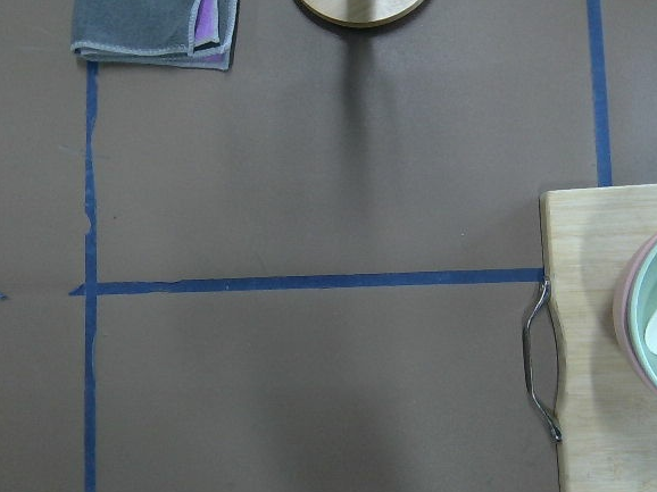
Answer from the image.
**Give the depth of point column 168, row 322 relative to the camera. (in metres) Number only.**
0.417

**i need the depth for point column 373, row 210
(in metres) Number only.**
0.408

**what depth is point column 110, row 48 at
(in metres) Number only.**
0.422

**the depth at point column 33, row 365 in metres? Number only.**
0.425

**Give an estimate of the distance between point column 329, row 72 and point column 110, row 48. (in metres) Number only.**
0.176

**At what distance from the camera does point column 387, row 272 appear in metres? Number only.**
0.403

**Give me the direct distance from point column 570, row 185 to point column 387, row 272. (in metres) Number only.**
0.151

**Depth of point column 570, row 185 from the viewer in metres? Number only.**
0.395

